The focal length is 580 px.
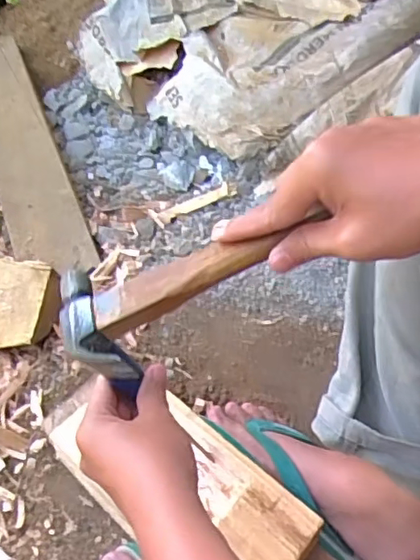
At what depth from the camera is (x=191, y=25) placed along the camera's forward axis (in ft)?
3.353

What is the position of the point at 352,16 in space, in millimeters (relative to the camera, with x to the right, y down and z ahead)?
(222, -414, 903)

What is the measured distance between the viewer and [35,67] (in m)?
1.173

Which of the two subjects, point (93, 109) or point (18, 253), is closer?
point (18, 253)

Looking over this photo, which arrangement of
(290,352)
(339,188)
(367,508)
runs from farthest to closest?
(290,352) > (367,508) > (339,188)

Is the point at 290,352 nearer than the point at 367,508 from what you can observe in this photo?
No

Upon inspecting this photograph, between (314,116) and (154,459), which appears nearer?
(154,459)

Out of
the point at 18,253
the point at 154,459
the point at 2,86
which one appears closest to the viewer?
the point at 154,459

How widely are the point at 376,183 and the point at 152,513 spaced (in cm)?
22.7

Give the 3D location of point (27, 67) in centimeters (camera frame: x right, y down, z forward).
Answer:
(-37.0, -43.1, 115.5)

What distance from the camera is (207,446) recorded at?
0.580 metres

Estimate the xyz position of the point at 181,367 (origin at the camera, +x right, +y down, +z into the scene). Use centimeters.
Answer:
(-3.7, 11.3, 74.7)

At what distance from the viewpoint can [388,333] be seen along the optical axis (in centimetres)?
47.9

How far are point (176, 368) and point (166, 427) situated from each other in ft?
1.121

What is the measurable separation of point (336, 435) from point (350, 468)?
6.7 centimetres

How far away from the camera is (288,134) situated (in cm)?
87.8

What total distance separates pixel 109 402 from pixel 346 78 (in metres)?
0.655

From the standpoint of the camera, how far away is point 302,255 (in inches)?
13.84

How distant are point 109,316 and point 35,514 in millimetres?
378

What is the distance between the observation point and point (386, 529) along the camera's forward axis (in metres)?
0.550

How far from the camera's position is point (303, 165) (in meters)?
0.318

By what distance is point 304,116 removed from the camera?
2.882 ft

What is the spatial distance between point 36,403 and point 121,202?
0.395 m
